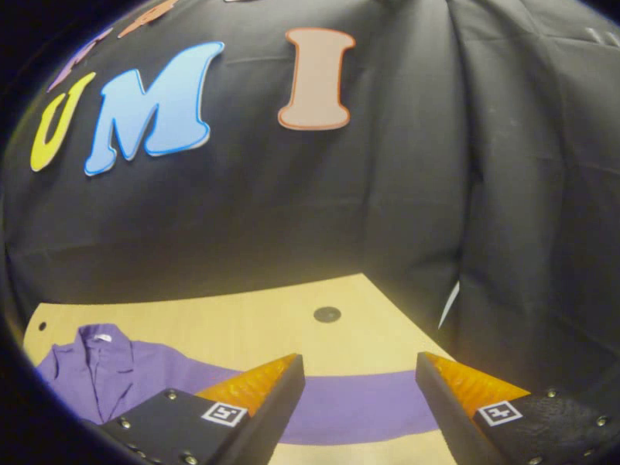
[request] Depth of the point at [550, 251] from the viewer in centimeters? Leave out the unit.
[reply] 30.8
[request] Camera distance of the point at [381, 168] in centimeters? Leave out the unit.
[reply] 44.1
[request] What's the depth to the point at [499, 117] in centimeters? Leave out the unit.
[reply] 35.6
[request] Who is nearer to the camera, the point at [342, 198] or the point at [353, 128]?
[reply] point at [353, 128]
[request] Camera distance of the point at [464, 190] in centimeters? Leave out the unit.
[reply] 43.8
[request] Please verify whether the lens is less than 110 centimeters from the point at [296, 259]. (yes/no)
[reply] yes
